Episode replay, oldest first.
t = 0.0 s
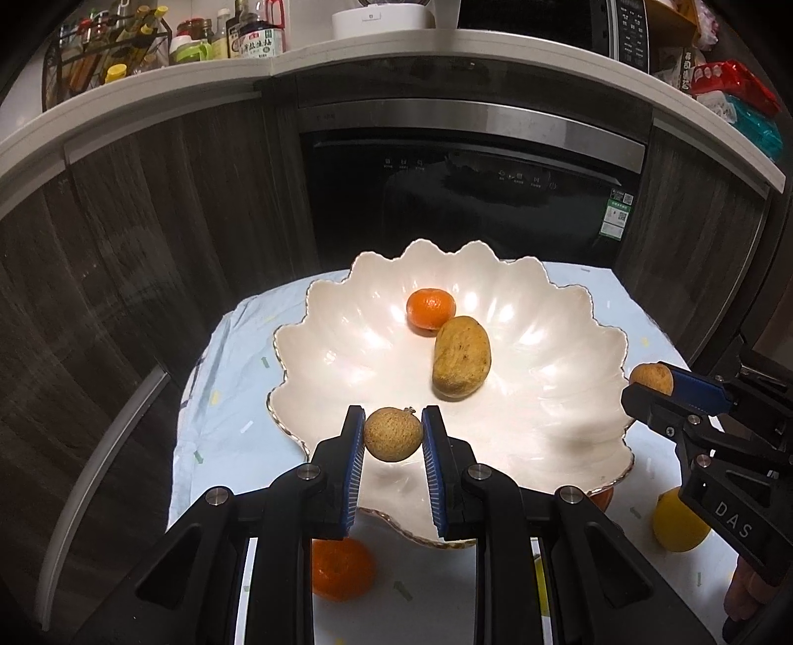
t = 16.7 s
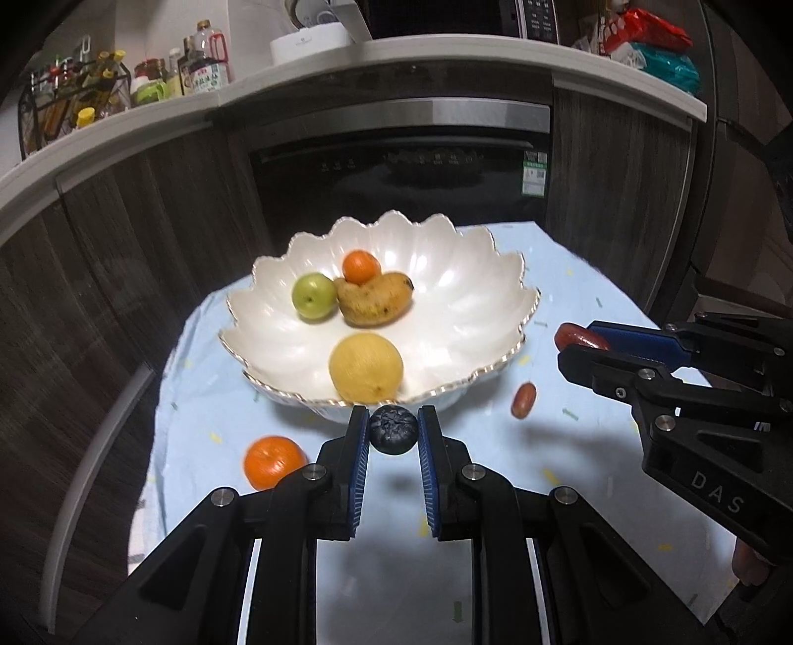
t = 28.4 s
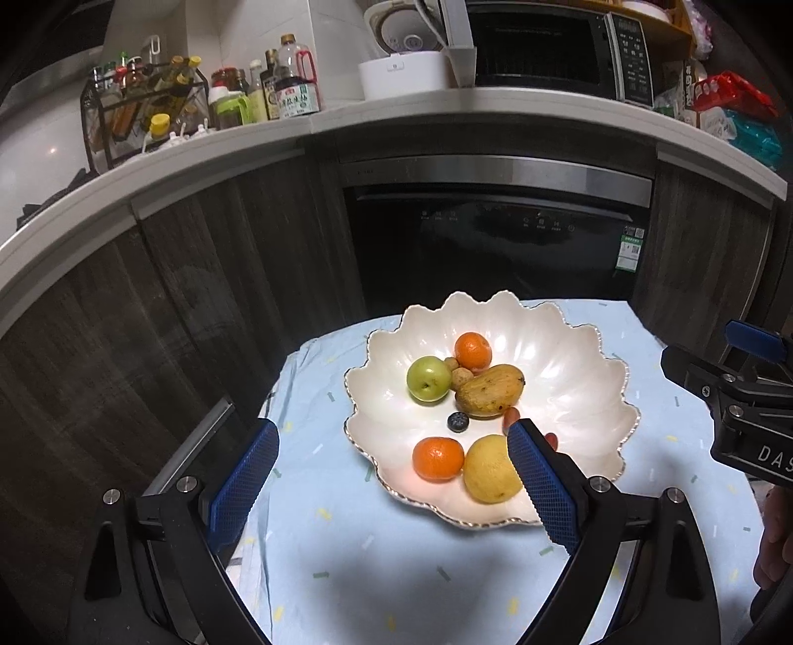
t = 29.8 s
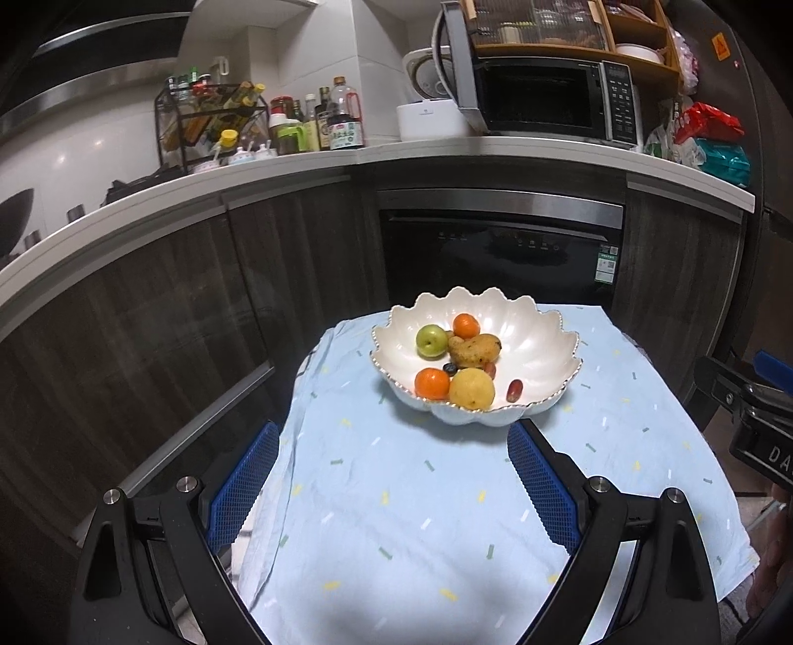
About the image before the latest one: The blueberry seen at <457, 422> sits 29cm from the camera.
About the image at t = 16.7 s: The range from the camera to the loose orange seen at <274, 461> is 18cm.
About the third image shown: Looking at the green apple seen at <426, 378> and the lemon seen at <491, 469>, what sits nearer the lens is the lemon.
